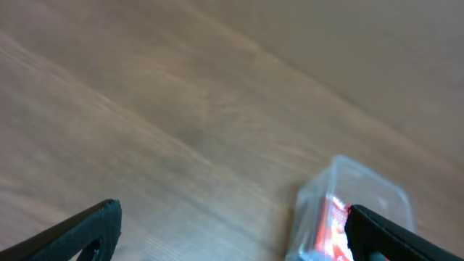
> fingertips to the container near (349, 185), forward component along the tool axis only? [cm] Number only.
22.5
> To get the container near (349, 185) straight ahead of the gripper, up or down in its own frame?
down
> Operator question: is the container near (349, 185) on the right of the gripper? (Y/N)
Y.
